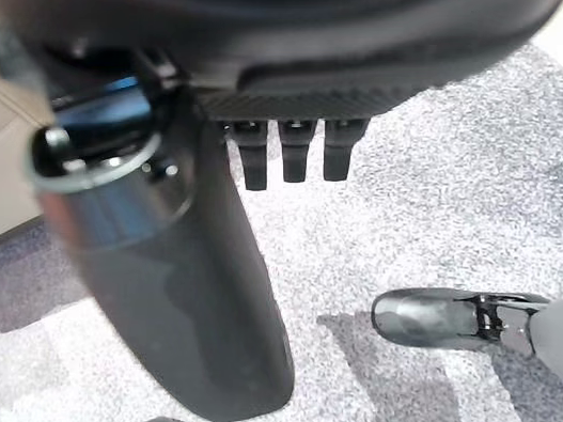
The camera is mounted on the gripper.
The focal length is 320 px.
Can you tell me whether point (x=536, y=372) or point (x=136, y=305) is closer to the camera?
[A] point (x=136, y=305)
[B] point (x=536, y=372)
=> [A] point (x=136, y=305)
Range to point (x=259, y=317)?
[A] 0.040 meters
[B] 0.079 meters
[C] 0.020 meters
[D] 0.157 meters
=> [B] 0.079 meters
If I drew a straight line from point (x=496, y=105) to point (x=259, y=317), how long would it be?
[A] 0.323 meters
[B] 0.110 meters
[C] 0.554 meters
[D] 0.188 meters
=> [C] 0.554 meters
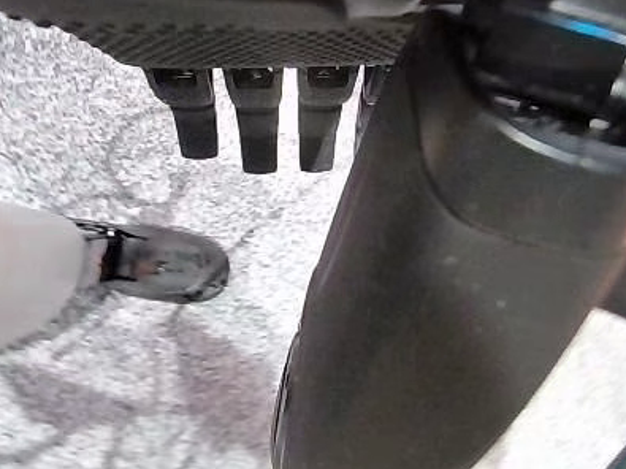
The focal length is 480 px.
Can you tell me whether point (x=35, y=48) or point (x=305, y=152) is closer to the camera?
[A] point (x=35, y=48)
[B] point (x=305, y=152)
=> [B] point (x=305, y=152)
Range to point (x=249, y=132)?
[A] 0.326 meters
[B] 0.593 meters
[C] 0.179 meters
=> [C] 0.179 meters
If I drew a straight line from point (x=463, y=34) to point (x=140, y=232), how long would it be?
[A] 0.210 meters
[B] 0.418 meters
=> [B] 0.418 meters
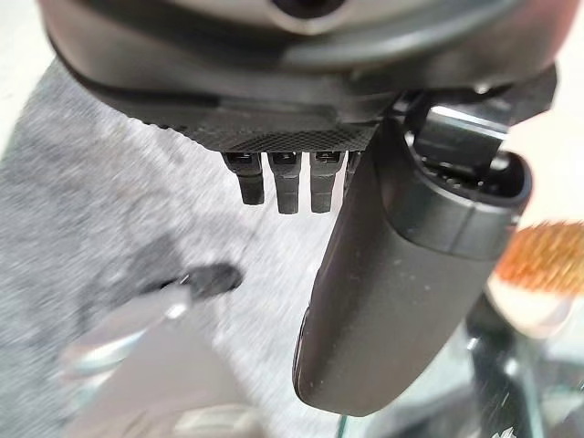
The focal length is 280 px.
Can you tell me whether point (x=394, y=258) or point (x=329, y=366) is closer to the camera?
[A] point (x=329, y=366)
[B] point (x=394, y=258)
=> [B] point (x=394, y=258)
Range to point (x=560, y=414)?
[A] 0.227 meters
[B] 0.116 meters
[C] 0.443 meters
[D] 0.865 meters
=> [C] 0.443 meters
If I drew a straight line from point (x=329, y=366) to point (x=53, y=301), how long would it be?
[A] 0.593 meters
[B] 1.853 meters
[C] 1.048 meters
[D] 0.335 meters
=> [A] 0.593 meters
